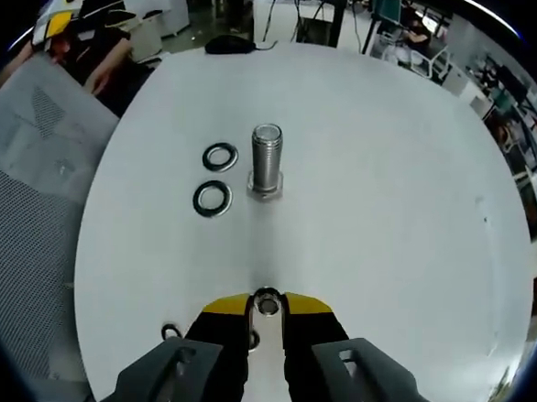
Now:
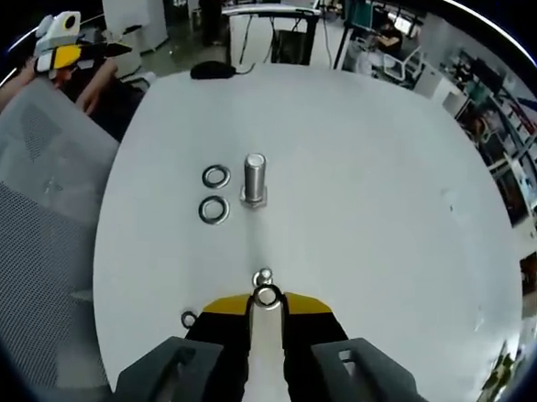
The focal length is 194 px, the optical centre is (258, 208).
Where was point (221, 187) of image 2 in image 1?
[225, 170]
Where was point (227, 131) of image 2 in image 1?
[240, 106]
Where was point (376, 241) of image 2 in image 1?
[408, 253]
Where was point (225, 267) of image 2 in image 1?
[220, 274]
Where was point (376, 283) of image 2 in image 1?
[402, 305]
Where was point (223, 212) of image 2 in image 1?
[224, 203]
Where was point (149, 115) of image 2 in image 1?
[155, 90]
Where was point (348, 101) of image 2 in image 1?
[379, 87]
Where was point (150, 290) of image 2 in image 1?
[131, 290]
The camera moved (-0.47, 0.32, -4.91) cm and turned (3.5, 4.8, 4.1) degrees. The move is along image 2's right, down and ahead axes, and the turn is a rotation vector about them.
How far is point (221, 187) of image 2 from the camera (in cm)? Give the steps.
Same point in image 1: (225, 170)
Lens distortion: small
With the camera's turn undone = (225, 170) rotated by (-3.5, -4.8, -4.1) degrees = (206, 185)
Disparity in x = 206 − 221 = -15 px
Pixels from centre = 206 − 258 = -52 px
Depth = (focal length × move right − pixels from centre × move ahead) / disparity = (194 × (-0.47) − (-52) × (-4.91)) / (-15) = (-91.18 − 255.32) / (-15) = -346.5 / (-15) = 23.1 cm
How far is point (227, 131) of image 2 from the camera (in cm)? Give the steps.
Same point in image 1: (240, 106)
Lens distortion: too large to triangulate
Depth by eye ≈ 27.9 cm
